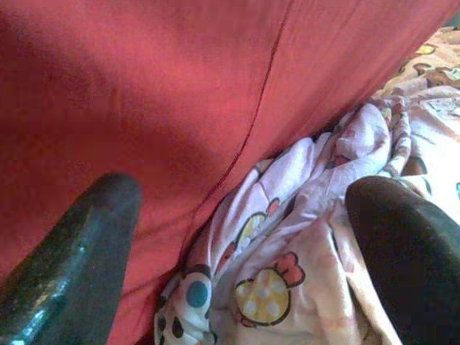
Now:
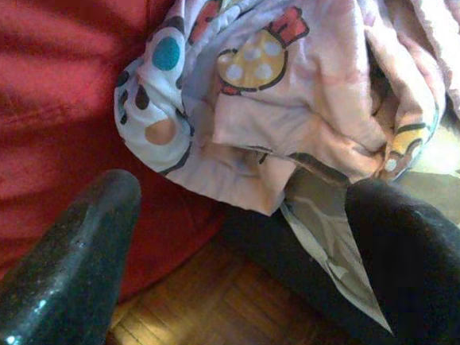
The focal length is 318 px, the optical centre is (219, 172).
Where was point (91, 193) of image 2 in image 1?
on the gripper
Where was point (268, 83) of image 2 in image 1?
[278, 319]
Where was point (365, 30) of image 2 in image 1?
[348, 279]
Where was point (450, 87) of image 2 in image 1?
hidden
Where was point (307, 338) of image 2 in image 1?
out of view
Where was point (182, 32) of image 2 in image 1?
[209, 277]
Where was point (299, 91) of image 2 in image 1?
[302, 327]
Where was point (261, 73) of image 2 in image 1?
[271, 310]
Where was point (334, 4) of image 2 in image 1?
[321, 258]
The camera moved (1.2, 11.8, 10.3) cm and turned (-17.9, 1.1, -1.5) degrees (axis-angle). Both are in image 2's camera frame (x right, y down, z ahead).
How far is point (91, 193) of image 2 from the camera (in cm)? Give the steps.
In image 1: it moves with the camera, so can't triangulate
Estimated depth ≈ 8.0 cm
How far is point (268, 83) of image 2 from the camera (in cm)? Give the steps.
In image 1: (278, 319)
Lens distortion: small
With the camera's turn undone = (278, 319) rotated by (17.9, -1.1, 1.5) degrees = (265, 212)
Parallax in y = 212 − 83 = 129 px
Pixels from centre = 212 − 172 = 40 px
Depth = (focal length × move down − pixels from centre × move ahead) ÷ parallax = (318 × 11.8 − 40 × 10.3) ÷ 129 = (3752.4 − 412) ÷ 129 = 3340.4 ÷ 129 = 25.9 cm
